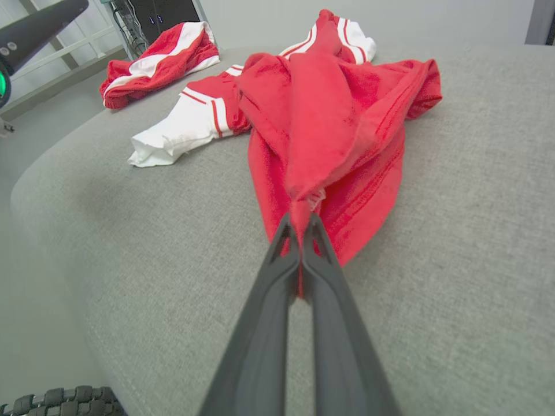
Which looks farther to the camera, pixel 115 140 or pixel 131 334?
pixel 115 140

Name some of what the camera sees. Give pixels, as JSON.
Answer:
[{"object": "garment", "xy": [328, 116]}]

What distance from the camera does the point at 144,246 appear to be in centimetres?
22.9

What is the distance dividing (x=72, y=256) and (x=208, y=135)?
16.0 cm

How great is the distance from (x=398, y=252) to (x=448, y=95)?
0.541ft

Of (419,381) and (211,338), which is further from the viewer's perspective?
(211,338)

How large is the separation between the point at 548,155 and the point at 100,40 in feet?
10.72

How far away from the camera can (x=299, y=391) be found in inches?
4.96

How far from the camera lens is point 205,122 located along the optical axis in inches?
11.12

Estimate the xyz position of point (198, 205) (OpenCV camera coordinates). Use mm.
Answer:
(-63, -2, 234)

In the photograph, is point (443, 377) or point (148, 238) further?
point (148, 238)

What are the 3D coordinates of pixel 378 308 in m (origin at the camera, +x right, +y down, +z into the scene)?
(0.051, 0.050, 0.137)

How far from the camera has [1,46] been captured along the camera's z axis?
7.16 inches

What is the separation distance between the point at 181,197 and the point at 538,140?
0.879 ft

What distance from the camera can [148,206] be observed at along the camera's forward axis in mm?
260

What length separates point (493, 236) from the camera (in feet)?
0.45

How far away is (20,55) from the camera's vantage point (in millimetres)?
192

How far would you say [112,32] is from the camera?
8.386 feet
